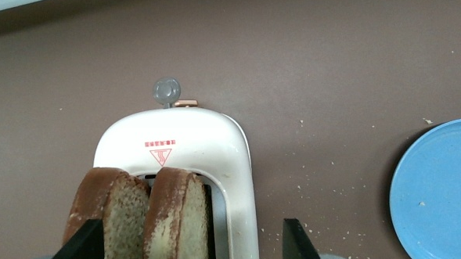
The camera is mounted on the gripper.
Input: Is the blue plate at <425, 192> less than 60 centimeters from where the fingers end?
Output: yes
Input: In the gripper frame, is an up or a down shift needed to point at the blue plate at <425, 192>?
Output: down
